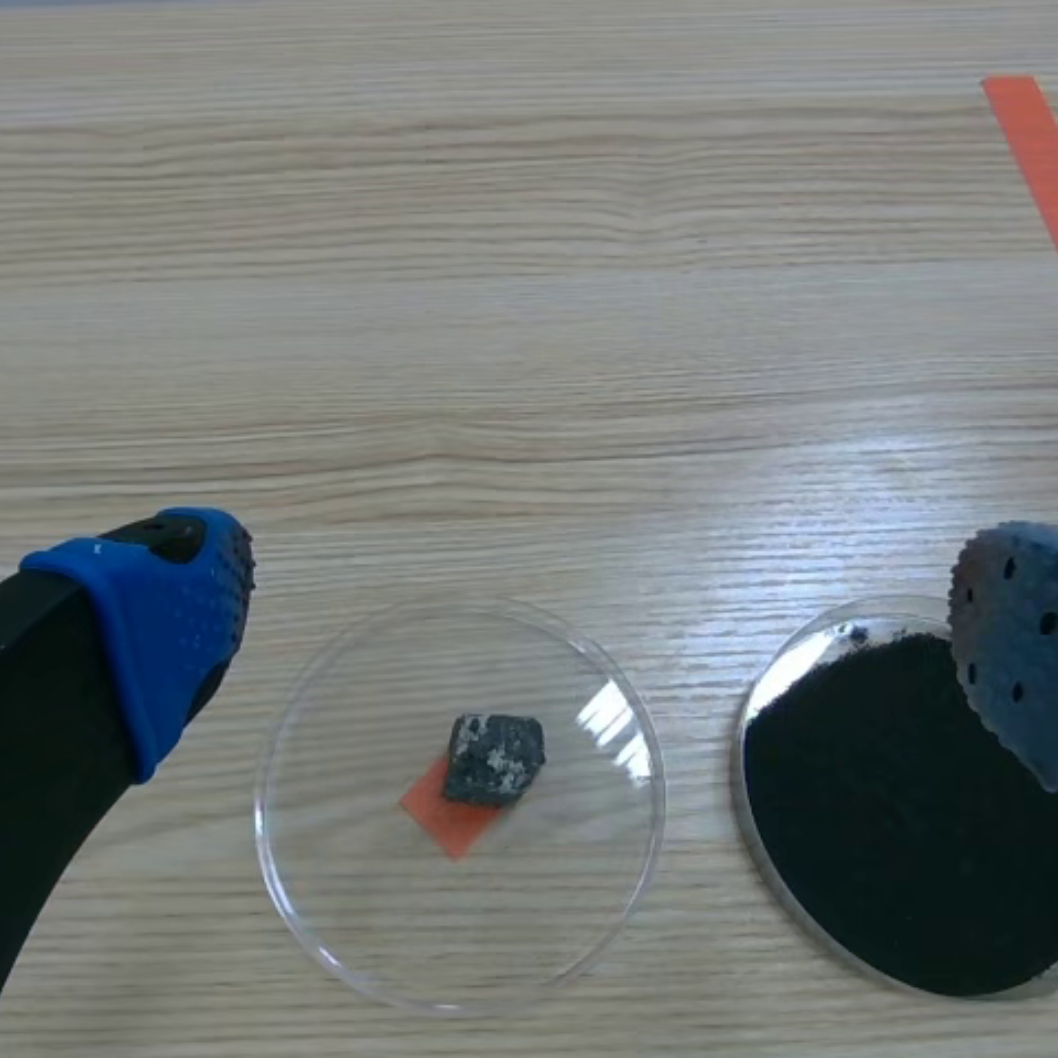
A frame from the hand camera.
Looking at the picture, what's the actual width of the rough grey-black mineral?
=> approx. 2.1 centimeters
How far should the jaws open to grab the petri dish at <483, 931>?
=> approx. 9.3 centimeters
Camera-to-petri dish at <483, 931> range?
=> approx. 18.4 centimeters
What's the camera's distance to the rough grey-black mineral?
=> approx. 18.3 centimeters
